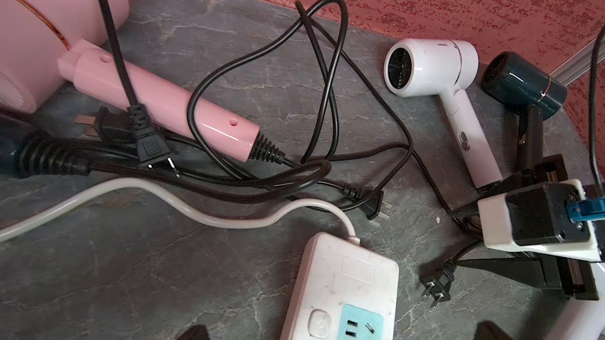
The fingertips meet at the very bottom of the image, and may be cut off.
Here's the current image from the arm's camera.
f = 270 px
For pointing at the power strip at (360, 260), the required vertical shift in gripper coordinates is down.
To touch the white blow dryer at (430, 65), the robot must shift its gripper 10.7 cm to the right, 5.9 cm up and 29.2 cm forward.
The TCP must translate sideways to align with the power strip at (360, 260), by 1.5 cm to the right.
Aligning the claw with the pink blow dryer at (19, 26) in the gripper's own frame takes 19.3 cm to the left and 9.3 cm up.
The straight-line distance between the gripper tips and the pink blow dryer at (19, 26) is 24.7 cm.
